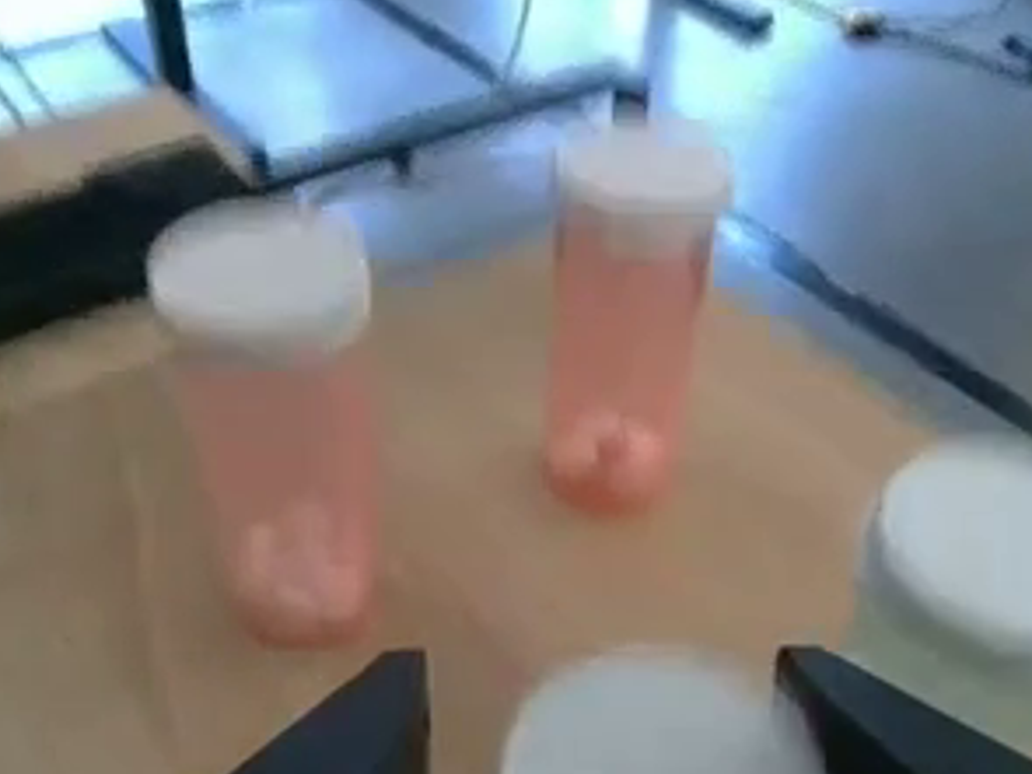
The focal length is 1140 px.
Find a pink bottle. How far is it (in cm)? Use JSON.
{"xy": [260, 281], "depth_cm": 13.7}
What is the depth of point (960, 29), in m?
2.76
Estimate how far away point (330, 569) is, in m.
0.17
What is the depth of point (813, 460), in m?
0.21
